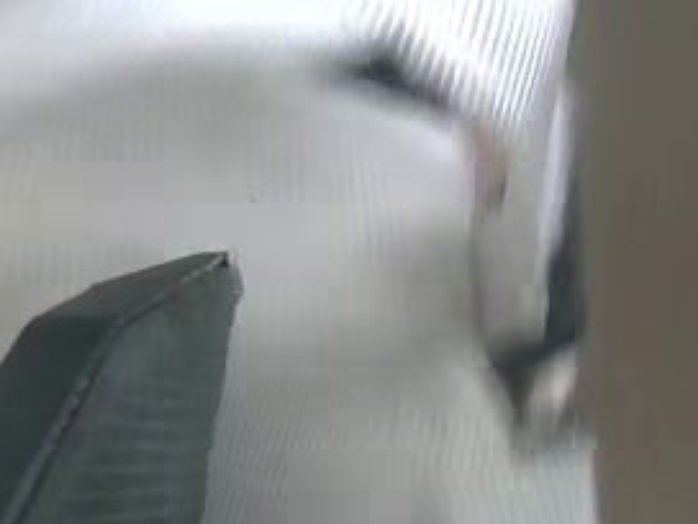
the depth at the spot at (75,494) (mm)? 70 millimeters
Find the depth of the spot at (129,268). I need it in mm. 111 millimeters
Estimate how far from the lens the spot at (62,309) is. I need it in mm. 83 millimeters
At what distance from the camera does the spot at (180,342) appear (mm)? 88 millimeters
